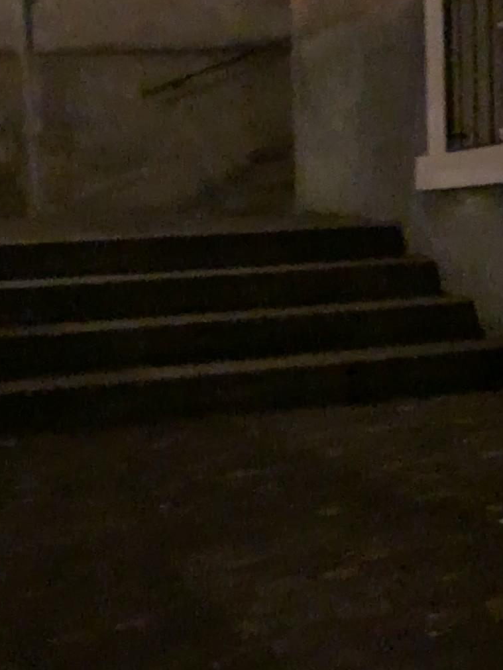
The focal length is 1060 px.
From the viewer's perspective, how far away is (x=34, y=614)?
74.6 inches

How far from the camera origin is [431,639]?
1723 mm

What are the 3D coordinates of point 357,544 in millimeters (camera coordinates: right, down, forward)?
(217, 431, 2215)

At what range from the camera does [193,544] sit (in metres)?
2.27

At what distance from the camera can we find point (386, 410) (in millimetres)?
3609

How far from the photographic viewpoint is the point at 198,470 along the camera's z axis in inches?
115

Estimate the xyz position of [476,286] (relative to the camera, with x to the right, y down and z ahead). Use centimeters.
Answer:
(92, -20, 437)

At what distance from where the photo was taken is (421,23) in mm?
4639

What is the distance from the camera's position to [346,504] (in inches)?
99.1

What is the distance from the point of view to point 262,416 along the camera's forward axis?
11.8 ft

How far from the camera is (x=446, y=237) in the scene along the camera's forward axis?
463 cm
